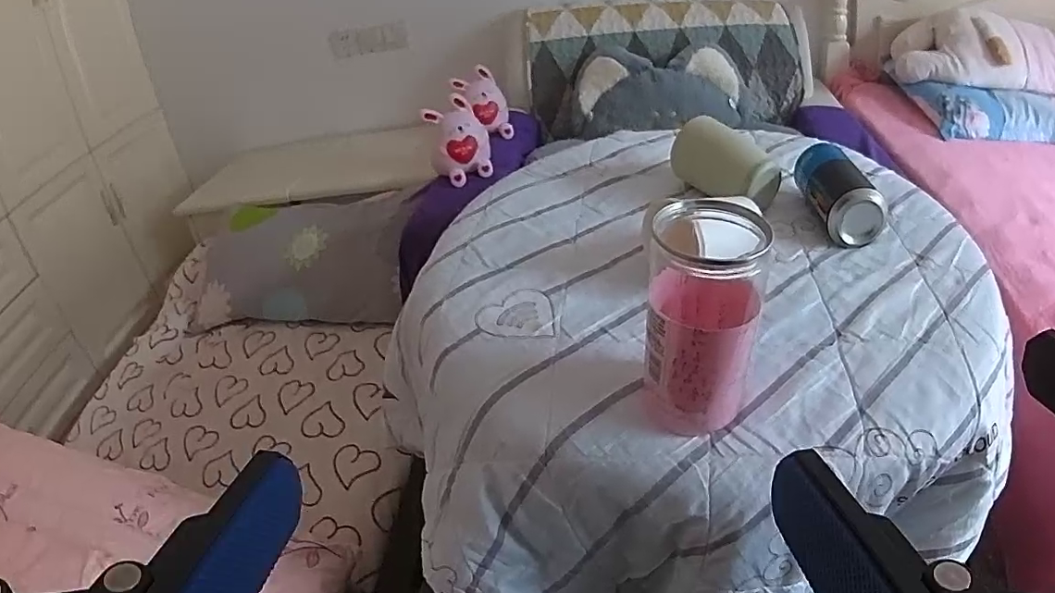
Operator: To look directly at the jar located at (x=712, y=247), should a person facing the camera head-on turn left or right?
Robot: Left
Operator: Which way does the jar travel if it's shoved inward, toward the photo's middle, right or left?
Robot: Left
